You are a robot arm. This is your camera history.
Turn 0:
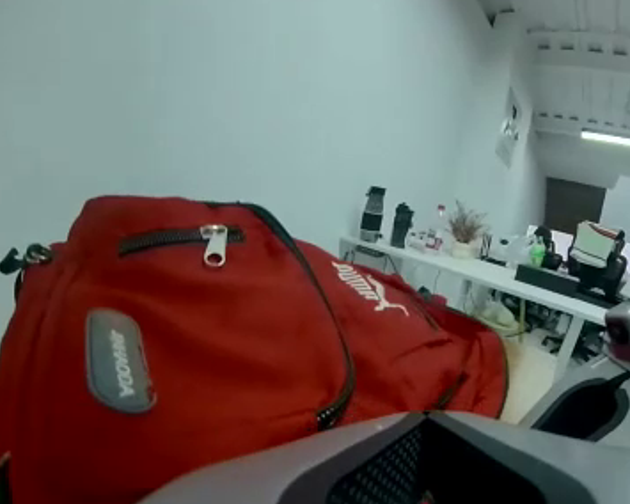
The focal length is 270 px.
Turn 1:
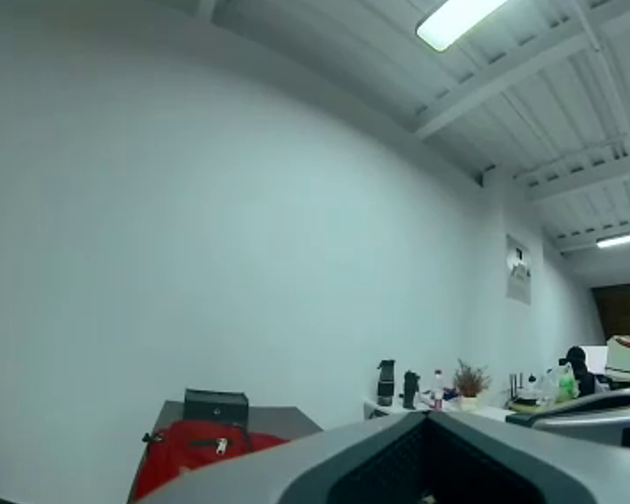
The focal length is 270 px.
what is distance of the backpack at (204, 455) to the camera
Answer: The depth is 44.2 cm.
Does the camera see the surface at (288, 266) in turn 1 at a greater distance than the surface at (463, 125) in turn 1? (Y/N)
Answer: N
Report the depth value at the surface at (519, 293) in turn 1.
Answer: Its depth is about 187.6 cm.
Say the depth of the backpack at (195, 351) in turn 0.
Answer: Roughly 12.2 cm.
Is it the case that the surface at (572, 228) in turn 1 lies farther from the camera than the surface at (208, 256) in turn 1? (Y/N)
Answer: Y
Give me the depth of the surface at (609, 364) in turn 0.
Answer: Somewhere near 9.1 cm.
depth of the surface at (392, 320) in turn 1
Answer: About 156.6 cm from the camera.
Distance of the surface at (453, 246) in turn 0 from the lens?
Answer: About 119.5 cm from the camera.
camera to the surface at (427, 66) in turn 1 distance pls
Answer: Estimated at 157.9 cm.
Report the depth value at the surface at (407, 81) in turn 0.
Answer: About 128.3 cm from the camera.
